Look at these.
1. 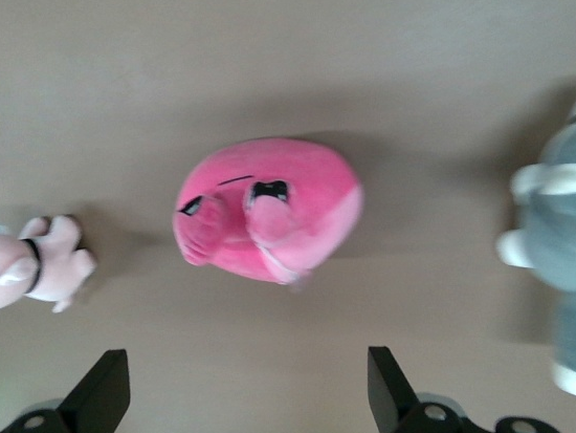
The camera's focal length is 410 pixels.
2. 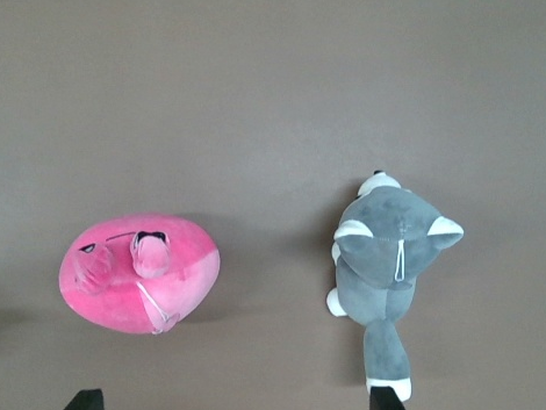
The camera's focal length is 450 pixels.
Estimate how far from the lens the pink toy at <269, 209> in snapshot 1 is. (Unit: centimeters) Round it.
29 centimeters.
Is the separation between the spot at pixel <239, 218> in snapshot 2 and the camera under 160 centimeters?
Yes.
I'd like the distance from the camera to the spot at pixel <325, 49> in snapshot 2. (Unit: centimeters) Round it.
63 centimeters.
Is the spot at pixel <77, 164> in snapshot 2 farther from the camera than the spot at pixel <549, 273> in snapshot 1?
Yes.
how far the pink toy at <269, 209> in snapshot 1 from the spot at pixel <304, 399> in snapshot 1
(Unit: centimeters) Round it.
40 centimeters.
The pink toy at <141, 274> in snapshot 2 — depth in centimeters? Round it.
44 centimeters.
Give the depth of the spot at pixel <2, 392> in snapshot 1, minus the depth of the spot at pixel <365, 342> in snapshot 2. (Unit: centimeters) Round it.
22 centimeters.
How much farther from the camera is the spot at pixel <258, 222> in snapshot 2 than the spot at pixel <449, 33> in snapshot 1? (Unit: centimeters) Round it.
24 centimeters.
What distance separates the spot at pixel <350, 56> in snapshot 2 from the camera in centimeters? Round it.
63 centimeters.
